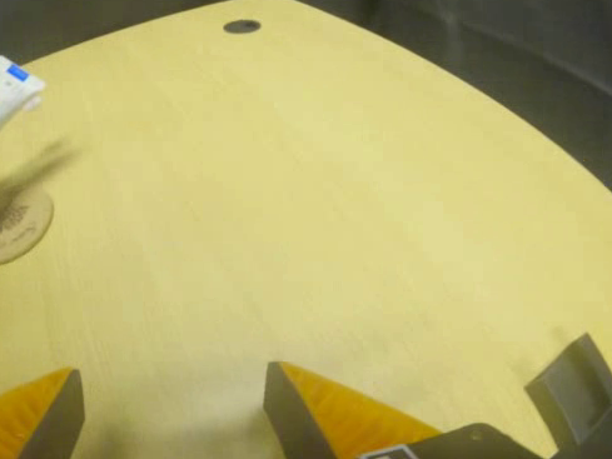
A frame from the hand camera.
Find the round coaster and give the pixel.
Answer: (x=10, y=226)
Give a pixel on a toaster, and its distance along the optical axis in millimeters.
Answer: I can't tell, because I don't see any toaster.
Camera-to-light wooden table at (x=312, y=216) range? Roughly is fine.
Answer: Approx. 274 mm
